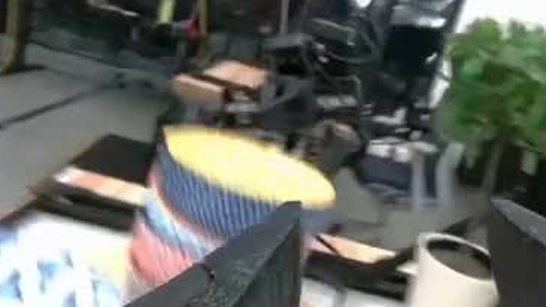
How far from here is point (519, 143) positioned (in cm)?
58.6

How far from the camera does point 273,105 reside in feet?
1.817

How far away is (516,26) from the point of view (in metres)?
0.573

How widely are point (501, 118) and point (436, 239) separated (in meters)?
0.227

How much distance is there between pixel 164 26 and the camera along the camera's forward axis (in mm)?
4748

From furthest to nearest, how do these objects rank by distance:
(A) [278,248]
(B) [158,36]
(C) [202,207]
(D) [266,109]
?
(B) [158,36] → (D) [266,109] → (C) [202,207] → (A) [278,248]

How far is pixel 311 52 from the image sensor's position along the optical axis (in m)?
0.609

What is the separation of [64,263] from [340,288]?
1.842 ft

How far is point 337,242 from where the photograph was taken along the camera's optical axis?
950 millimetres

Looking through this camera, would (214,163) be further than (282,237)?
Yes

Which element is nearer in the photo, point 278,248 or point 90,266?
point 278,248

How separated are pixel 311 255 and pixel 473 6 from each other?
15.265 feet

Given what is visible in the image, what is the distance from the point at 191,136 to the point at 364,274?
54.5 cm

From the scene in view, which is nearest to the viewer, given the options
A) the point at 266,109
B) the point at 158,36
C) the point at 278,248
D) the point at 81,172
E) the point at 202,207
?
the point at 278,248

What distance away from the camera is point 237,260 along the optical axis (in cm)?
7.7

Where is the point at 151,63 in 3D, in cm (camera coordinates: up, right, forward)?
(87.5, -114.8, 488.6)

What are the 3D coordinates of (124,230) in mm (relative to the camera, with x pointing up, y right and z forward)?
(-121, -229, 811)

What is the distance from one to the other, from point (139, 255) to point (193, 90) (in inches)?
76.58

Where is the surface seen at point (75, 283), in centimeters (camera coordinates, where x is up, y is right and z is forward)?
(-7.6, -11.3, 30.4)

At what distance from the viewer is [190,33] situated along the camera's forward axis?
15.543ft

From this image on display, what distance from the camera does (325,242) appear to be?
93.1cm

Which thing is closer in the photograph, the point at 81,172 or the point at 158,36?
the point at 81,172

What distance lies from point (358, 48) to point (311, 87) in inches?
4.78
